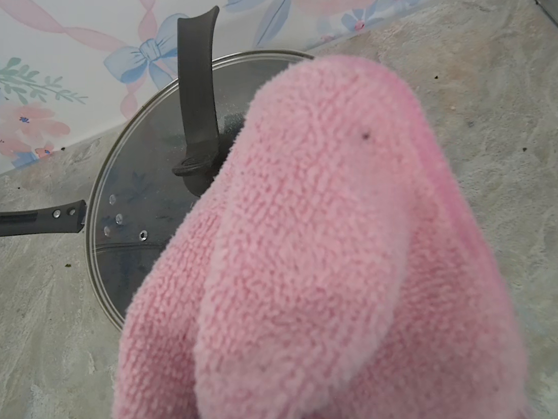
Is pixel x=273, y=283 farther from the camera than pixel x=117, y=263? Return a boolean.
false
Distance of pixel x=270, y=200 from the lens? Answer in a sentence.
It's 3.0 in away.
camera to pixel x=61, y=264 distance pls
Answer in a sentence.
It's roughly 18.0 in from the lens.
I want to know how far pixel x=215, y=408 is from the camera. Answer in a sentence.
It's roughly 2.6 in from the lens.
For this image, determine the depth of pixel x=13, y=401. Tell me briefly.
Looks like 15.4 in.
